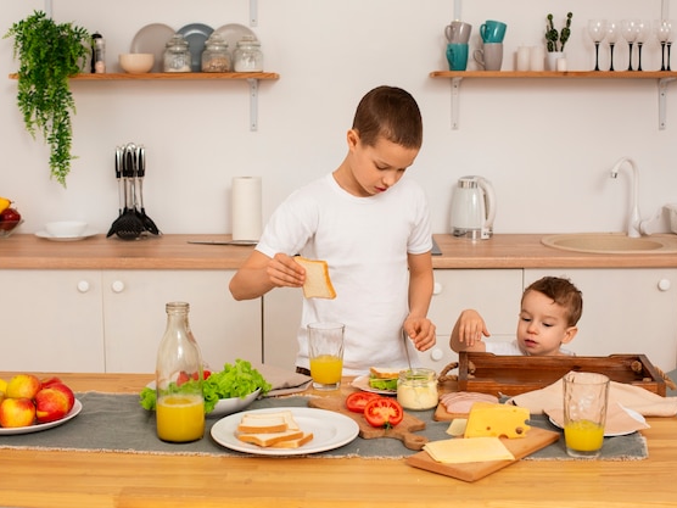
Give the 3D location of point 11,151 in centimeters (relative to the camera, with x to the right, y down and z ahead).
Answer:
(-129, -40, 404)

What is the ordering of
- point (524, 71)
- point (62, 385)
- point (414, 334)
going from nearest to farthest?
point (62, 385), point (414, 334), point (524, 71)

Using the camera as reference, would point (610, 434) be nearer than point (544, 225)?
Yes

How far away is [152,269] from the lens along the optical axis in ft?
11.5

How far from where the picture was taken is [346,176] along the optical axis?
2.52 meters

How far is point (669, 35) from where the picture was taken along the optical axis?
12.5 ft

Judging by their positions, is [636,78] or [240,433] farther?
[636,78]

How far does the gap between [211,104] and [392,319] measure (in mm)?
1747

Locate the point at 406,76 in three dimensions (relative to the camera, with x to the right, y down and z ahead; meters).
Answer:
(0.26, -0.69, 3.96)

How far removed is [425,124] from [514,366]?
2.00 metres

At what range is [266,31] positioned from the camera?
394 centimetres

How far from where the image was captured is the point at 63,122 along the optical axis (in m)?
3.86

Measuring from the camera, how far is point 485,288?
3.49m

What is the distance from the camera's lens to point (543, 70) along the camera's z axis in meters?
3.88

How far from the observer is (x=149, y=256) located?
353 centimetres

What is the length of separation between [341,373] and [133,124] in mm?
2164

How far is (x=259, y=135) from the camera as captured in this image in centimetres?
400

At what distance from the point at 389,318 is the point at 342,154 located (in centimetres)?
155

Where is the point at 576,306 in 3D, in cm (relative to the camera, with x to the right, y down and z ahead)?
(56, 12, 242)

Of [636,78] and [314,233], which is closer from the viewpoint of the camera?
[314,233]

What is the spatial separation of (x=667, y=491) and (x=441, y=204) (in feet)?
8.32

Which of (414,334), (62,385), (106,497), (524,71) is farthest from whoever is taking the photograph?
(524,71)

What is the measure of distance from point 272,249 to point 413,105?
18.8 inches
